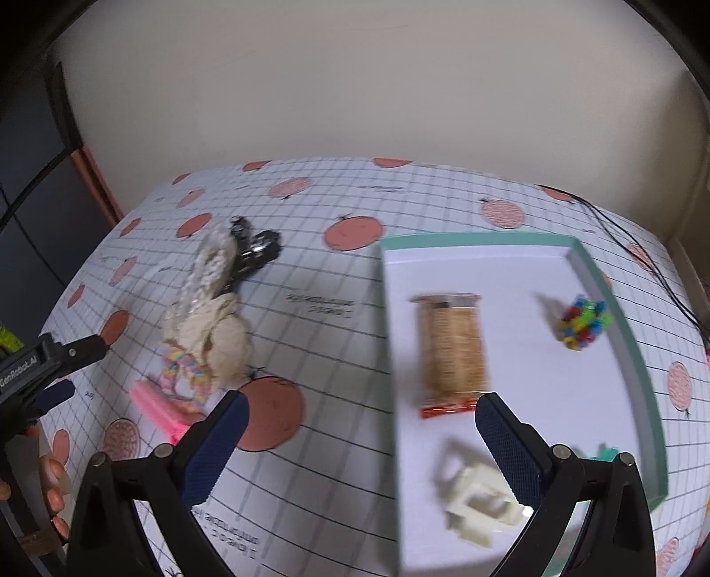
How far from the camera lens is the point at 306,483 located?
15.9 centimetres

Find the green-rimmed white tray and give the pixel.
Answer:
[621,311]

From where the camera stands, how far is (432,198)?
1.102 feet

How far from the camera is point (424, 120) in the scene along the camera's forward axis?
36.6 cm

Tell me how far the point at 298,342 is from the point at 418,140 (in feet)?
1.295

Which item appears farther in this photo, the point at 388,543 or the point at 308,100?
the point at 308,100

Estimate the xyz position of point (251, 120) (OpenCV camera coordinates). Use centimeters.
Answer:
(-23.5, -41.6, 44.8)

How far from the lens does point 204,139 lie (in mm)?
512

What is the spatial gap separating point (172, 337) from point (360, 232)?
22.7 cm

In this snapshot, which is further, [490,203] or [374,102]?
[374,102]

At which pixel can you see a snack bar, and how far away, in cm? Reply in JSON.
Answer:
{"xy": [451, 351], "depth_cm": 17.8}

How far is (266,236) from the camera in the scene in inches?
10.87

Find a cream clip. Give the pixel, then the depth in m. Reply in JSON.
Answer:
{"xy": [479, 502], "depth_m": 0.126}

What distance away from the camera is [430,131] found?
0.376 meters

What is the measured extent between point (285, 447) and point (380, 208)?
0.290 metres

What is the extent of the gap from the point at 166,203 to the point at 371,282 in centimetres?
55.8

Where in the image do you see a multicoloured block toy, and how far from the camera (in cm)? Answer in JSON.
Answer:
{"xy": [581, 322], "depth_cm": 16.4}

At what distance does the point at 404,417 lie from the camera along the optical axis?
0.585ft

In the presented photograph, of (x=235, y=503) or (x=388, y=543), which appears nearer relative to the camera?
(x=388, y=543)

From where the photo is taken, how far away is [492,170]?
387 mm

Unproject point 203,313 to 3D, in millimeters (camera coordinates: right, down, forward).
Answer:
(-133, 0, 204)
